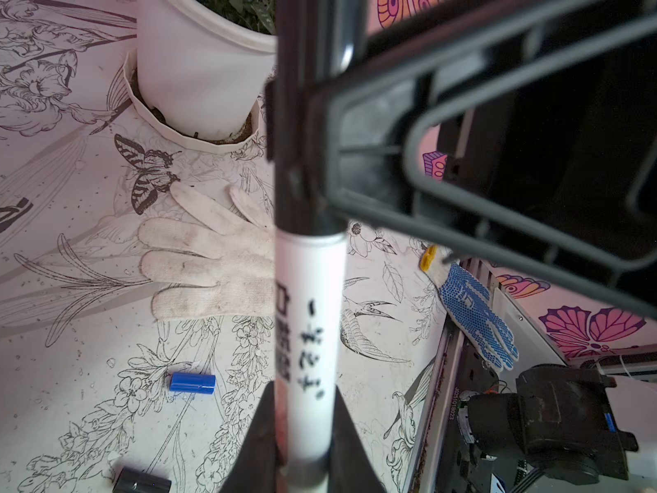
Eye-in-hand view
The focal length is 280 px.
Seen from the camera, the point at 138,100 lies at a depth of 0.291 m.
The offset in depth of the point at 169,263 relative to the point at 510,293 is -0.366 m.
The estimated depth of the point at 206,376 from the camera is 0.224 m.
